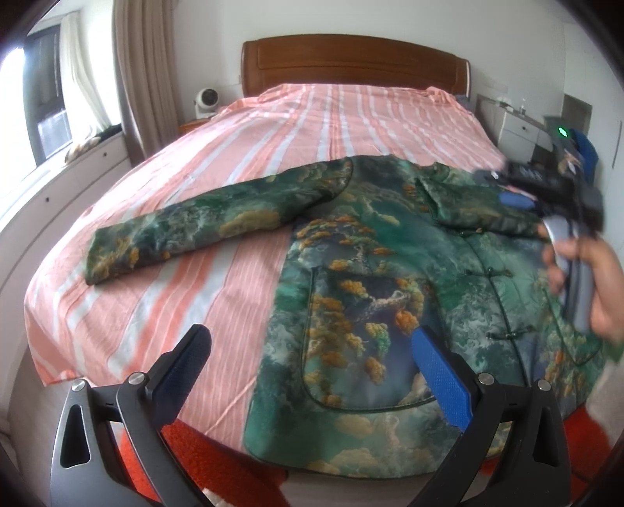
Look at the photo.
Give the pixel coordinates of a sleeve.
column 484, row 213

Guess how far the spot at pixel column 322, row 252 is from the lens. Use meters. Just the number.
0.279

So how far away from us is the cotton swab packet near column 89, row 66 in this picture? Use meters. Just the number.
not in view

